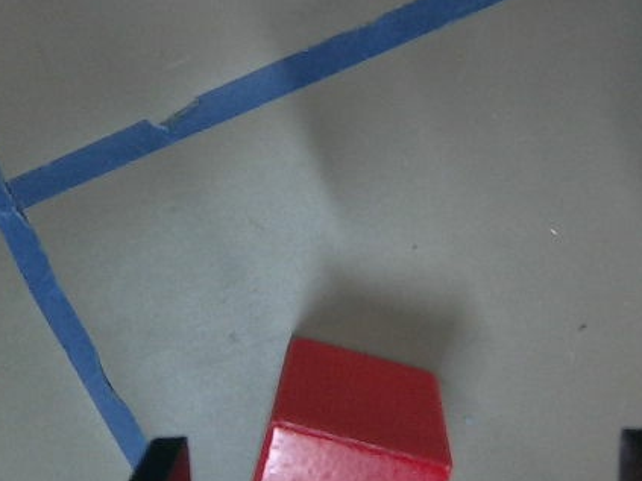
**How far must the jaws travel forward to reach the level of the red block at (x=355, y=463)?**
0.9 in

